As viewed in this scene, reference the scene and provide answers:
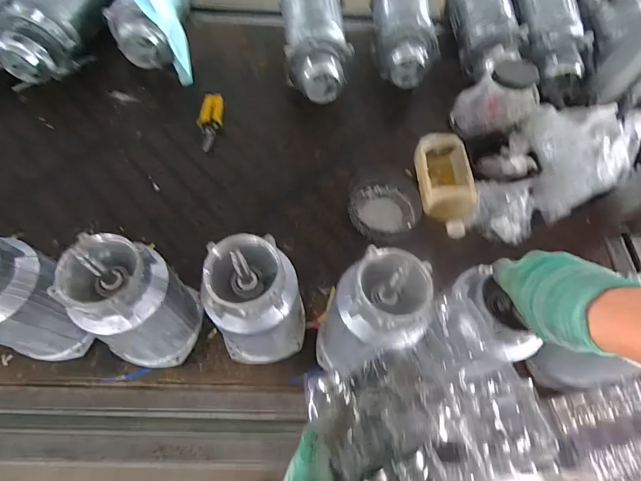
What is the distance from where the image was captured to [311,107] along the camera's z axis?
0.838 m

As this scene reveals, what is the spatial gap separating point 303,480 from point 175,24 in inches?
30.34

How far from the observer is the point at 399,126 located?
0.873 meters

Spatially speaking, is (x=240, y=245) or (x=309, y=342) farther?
(x=309, y=342)

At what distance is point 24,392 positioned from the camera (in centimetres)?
52.8

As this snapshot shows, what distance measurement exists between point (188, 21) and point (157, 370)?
86.2 cm

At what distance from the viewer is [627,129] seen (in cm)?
65.0

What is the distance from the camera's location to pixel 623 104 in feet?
2.128

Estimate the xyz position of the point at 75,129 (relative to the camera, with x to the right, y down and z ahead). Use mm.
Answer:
(-522, -238, 783)

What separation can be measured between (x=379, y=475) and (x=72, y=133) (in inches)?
33.76

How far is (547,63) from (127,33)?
3.081 feet

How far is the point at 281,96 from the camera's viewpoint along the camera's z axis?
84.6cm

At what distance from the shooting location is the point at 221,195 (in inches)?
28.19

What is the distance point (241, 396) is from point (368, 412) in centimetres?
31.2

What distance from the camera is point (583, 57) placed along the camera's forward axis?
32.47 inches

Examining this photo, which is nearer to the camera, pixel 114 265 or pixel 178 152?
pixel 114 265

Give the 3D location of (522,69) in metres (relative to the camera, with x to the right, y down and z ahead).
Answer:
(0.401, -0.339, 0.728)

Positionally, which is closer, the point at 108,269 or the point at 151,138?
the point at 108,269

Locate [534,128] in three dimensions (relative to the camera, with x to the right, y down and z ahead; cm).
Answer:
(42.4, -22.1, 72.6)

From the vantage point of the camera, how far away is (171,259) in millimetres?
662

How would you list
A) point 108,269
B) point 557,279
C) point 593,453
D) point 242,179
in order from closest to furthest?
point 557,279 < point 108,269 < point 593,453 < point 242,179

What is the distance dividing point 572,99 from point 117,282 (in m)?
1.057

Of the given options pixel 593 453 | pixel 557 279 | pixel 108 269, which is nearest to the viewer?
pixel 557 279
